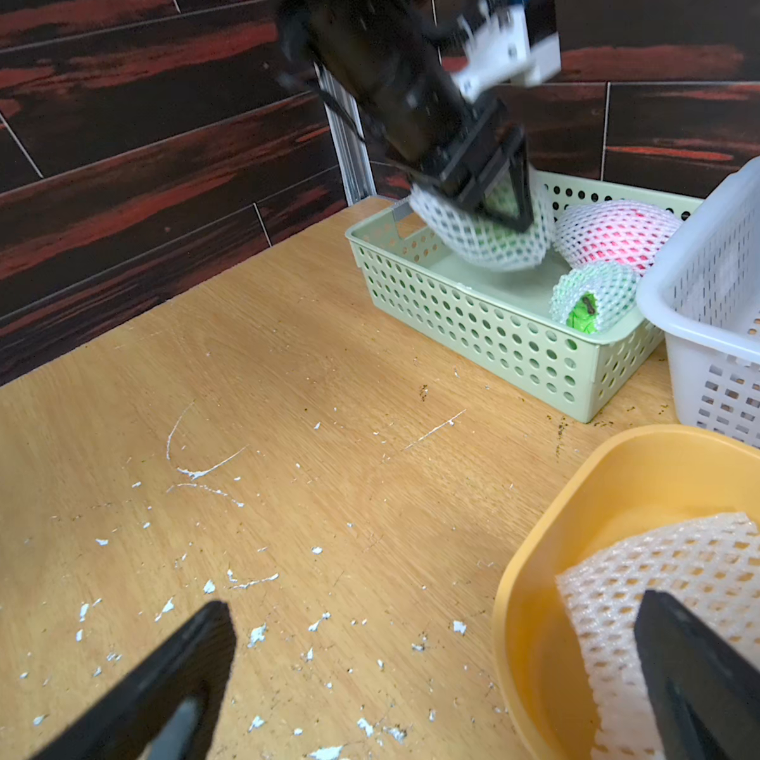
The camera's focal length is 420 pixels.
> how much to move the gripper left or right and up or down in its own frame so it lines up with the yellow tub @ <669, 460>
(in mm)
right: 130mm; down: 54mm
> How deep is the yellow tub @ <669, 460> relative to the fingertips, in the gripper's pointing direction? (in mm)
127mm
